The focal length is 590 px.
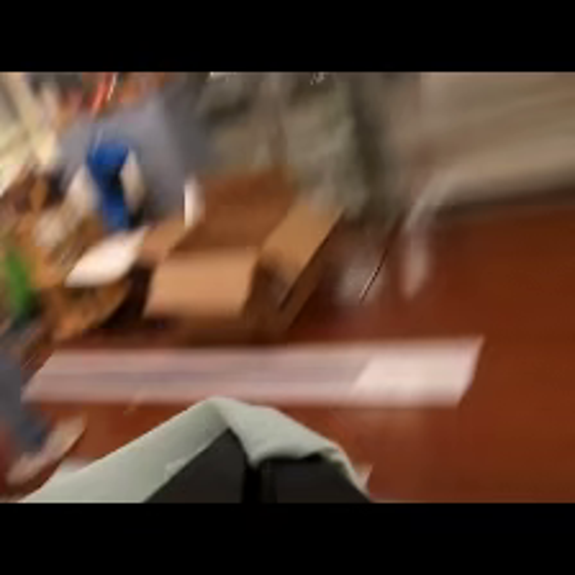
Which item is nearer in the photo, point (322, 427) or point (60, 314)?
point (322, 427)

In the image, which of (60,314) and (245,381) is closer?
(245,381)

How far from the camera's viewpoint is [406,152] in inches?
81.41

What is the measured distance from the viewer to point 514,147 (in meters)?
1.97

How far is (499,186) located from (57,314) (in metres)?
1.80

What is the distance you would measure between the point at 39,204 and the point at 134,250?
18.71 inches

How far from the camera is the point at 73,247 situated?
94.00 inches

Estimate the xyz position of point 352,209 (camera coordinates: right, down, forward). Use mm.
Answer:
(385, -413, 2186)

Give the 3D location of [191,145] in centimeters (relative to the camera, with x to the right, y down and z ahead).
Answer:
(-21.9, -66.1, 221.8)

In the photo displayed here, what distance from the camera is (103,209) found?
2.33 metres

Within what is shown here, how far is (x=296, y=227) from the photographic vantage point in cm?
187.0

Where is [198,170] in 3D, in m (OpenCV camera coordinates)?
(-0.194, -0.578, 2.273)

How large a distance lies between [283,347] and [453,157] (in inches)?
37.00

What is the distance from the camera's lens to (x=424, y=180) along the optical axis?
6.922ft

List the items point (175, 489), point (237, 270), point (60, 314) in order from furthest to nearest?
point (60, 314)
point (237, 270)
point (175, 489)

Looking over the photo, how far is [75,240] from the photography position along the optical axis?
7.798 ft

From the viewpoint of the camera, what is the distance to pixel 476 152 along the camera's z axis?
2019mm

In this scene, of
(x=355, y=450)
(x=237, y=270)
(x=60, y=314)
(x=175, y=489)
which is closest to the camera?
(x=175, y=489)

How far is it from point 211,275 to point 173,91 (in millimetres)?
751

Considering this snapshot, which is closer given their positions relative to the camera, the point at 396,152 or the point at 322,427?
the point at 322,427

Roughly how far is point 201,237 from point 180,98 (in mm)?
518

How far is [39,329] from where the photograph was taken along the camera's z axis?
2.55 metres

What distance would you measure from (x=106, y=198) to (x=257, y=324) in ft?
2.91
